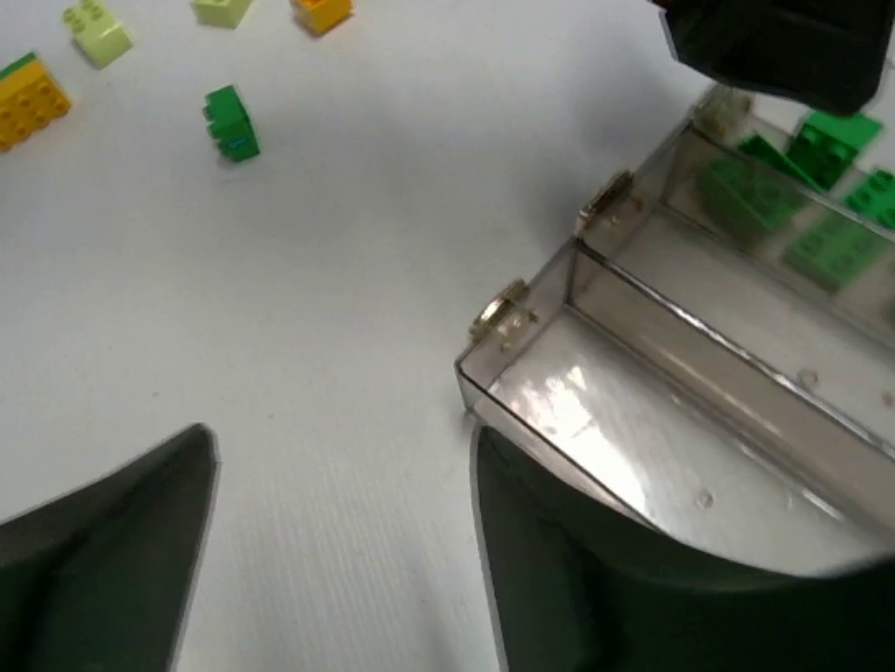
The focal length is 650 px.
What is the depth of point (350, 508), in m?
0.323
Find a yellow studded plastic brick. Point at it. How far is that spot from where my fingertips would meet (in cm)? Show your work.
Where the fingertips would meet: pixel (342, 441), depth ≈ 14.9 cm
Yellow studded plastic brick: pixel (100, 38), depth ≈ 46.5 cm
Ahead = object depth − fingertip depth = 46.5 − 14.9 = 31.6 cm
Right of the fingertips ≈ -19.0 cm
Down from the fingertips ≈ -25.8 cm
Total distance = √(ahead² + right² + down²) = √(31.6² + (-19.0)² + (-25.8)²) = 45.0 cm
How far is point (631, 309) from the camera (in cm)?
29.6
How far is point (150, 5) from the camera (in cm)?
49.1
